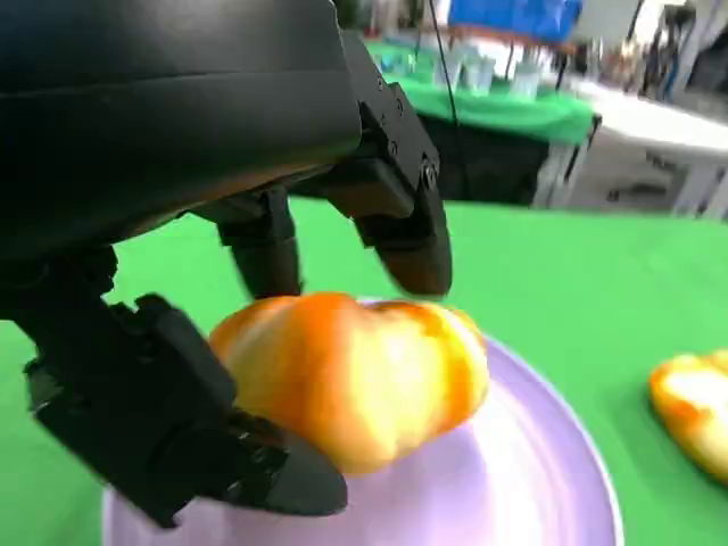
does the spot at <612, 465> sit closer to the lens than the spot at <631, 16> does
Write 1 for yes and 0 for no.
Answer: 1
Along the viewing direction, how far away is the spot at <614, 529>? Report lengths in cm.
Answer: approximately 16.1 centimetres
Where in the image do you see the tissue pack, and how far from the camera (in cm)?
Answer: not in view
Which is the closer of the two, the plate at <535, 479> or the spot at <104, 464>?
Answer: the spot at <104, 464>
